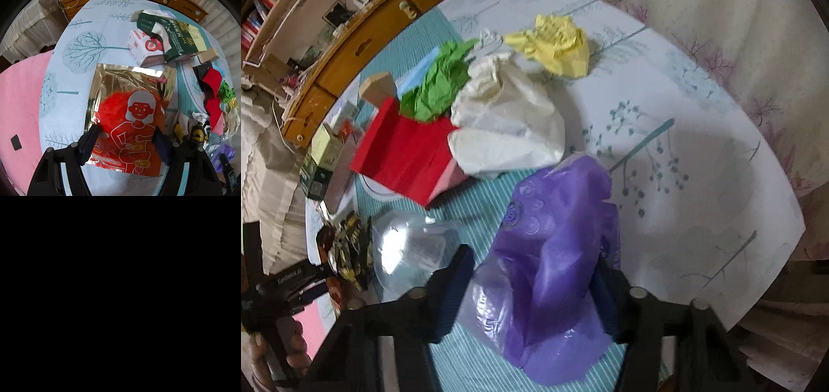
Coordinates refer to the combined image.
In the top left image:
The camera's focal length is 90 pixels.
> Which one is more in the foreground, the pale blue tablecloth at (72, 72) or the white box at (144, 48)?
white box
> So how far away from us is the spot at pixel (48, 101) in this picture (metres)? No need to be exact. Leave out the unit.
0.14
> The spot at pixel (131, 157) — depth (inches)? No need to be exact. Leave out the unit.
4
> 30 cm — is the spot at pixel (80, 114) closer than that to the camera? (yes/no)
Yes.
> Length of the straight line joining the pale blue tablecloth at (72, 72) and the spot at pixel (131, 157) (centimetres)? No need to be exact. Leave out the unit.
17
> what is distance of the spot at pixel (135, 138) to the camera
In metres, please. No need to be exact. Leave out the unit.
0.11
